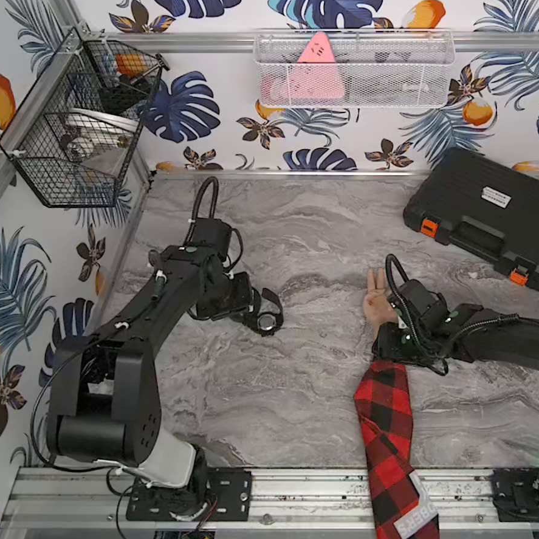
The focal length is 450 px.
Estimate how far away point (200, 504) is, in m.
0.68
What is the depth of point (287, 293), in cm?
101.1
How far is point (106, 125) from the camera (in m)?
0.81
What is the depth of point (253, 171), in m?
1.28
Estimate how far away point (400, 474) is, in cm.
75.1
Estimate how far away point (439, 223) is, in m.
1.06
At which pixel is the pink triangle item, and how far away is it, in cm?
(317, 69), 93.8 cm
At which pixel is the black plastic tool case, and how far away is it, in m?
(519, 220), 1.088 m
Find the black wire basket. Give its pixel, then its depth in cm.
(70, 141), 85.3 cm
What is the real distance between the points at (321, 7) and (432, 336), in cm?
67.5
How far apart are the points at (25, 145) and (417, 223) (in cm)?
78.5
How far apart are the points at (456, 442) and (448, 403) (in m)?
0.07
